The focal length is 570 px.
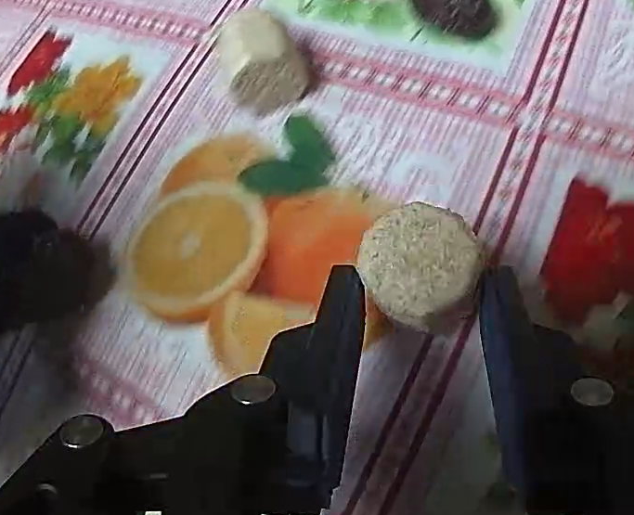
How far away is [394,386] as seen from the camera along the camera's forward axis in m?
0.137

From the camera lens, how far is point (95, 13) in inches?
9.20

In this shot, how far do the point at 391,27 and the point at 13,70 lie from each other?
0.186 metres

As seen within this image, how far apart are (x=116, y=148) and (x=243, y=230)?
0.215 feet

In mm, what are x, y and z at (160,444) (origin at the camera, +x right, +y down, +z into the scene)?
(-24, 29, 82)

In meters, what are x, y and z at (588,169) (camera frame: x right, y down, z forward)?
(0.072, -0.022, 0.139)

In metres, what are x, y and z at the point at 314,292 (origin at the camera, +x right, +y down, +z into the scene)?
(-0.001, 0.009, 0.153)

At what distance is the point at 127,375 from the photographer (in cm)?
16.1

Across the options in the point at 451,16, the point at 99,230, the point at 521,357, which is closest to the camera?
the point at 521,357

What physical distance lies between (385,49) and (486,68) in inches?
1.35

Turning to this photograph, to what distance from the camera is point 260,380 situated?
0.088 meters

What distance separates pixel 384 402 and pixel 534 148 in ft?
0.259

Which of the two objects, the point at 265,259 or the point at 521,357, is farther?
the point at 265,259

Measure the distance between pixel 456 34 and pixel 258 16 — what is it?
0.208 feet

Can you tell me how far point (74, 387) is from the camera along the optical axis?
0.165 m

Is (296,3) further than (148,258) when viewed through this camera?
Yes

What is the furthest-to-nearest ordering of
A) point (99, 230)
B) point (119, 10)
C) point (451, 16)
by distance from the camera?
point (119, 10) → point (99, 230) → point (451, 16)

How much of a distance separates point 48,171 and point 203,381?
108 millimetres

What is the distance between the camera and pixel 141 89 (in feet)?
0.664

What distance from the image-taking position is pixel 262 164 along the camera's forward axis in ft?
0.566

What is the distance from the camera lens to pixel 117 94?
0.675 feet

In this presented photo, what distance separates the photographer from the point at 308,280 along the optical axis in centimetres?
15.4

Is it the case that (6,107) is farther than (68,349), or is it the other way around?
(6,107)
